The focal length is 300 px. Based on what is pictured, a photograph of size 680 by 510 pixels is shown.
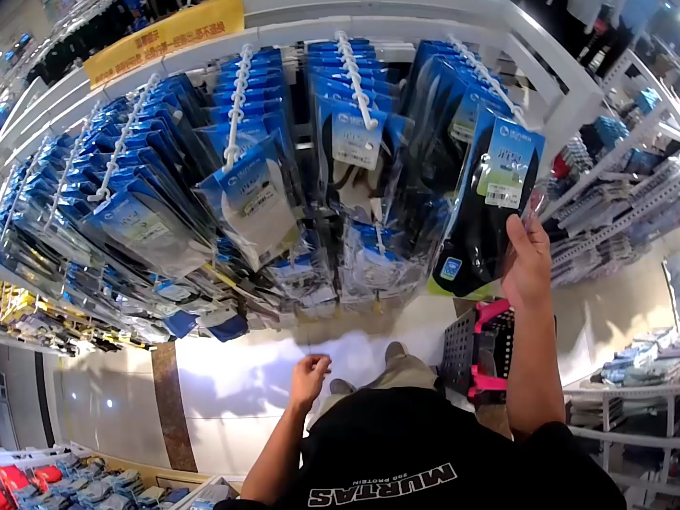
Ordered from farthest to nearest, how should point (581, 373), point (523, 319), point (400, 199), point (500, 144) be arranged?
point (581, 373), point (400, 199), point (523, 319), point (500, 144)

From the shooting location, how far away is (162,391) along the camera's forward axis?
153.9cm

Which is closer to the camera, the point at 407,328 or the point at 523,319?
the point at 523,319

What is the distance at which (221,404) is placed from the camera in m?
1.46

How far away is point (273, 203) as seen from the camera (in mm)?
359

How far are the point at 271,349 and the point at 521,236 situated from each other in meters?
1.49

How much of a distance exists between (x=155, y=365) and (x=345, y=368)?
51.14 inches

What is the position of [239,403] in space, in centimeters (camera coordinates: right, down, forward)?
(-59.0, 83.2, 145.3)

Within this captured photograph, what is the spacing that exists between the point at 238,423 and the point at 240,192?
158.3cm

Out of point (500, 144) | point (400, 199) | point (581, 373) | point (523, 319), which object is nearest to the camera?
point (500, 144)

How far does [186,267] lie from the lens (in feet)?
1.45

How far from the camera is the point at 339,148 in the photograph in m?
0.32

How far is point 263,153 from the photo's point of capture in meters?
0.28

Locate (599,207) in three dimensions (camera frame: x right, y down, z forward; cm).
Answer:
(120.0, -24.3, 95.9)

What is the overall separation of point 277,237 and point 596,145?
4.469 ft

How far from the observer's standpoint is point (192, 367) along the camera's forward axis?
1.58 meters

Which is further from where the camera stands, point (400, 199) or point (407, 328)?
point (407, 328)

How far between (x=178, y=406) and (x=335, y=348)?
1122 millimetres

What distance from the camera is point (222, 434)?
55.09 inches

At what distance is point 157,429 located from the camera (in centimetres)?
144.7

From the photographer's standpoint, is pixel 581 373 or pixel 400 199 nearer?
pixel 400 199

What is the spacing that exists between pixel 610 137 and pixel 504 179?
1.14 meters

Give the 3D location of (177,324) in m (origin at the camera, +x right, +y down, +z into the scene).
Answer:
(-0.549, 0.223, 0.854)
